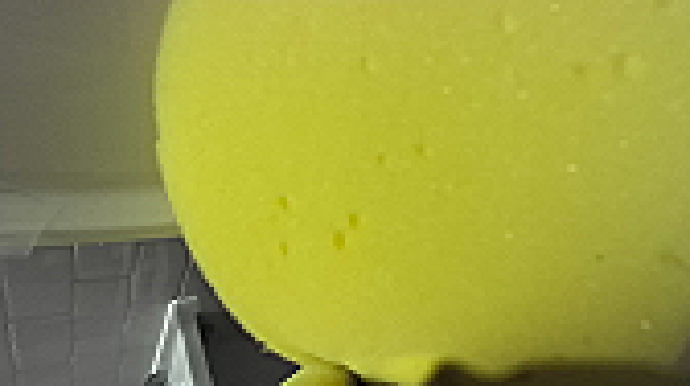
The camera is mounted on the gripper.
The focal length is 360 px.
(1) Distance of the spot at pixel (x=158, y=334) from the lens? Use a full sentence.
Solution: The camera sees the spot at pixel (x=158, y=334) at a depth of 0.713 meters.
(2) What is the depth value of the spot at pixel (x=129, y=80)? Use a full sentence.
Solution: Measured from the camera, the spot at pixel (x=129, y=80) is 0.124 meters away.
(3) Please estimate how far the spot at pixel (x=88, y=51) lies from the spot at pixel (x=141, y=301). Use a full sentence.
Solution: The real-world distance between the spot at pixel (x=88, y=51) and the spot at pixel (x=141, y=301) is approximately 0.624 meters.
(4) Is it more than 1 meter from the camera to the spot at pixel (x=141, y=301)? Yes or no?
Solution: no
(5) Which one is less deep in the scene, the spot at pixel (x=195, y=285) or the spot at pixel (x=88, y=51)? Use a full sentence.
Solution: Out of the spot at pixel (x=195, y=285) and the spot at pixel (x=88, y=51), closest to the camera is the spot at pixel (x=88, y=51).
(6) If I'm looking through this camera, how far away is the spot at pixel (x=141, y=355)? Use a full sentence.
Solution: The picture puts the spot at pixel (x=141, y=355) at a depth of 0.734 meters.
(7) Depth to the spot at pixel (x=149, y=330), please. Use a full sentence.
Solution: The spot at pixel (x=149, y=330) lies at roughly 0.694 meters from the camera.
